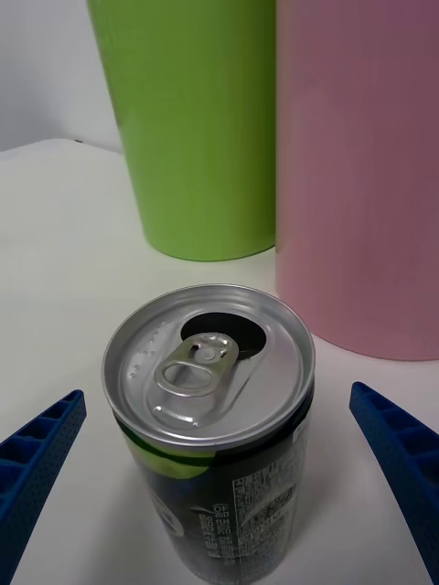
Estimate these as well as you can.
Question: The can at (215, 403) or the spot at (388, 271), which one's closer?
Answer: The can at (215, 403)

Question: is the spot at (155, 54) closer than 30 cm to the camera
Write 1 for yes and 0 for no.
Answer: 1

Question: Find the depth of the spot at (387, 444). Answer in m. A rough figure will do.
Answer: 0.11 m

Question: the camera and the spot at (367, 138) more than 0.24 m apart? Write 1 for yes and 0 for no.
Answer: 0

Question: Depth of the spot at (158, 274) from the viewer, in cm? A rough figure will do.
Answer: 30 cm

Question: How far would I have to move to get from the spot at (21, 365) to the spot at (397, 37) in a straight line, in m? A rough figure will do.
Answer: 0.26 m

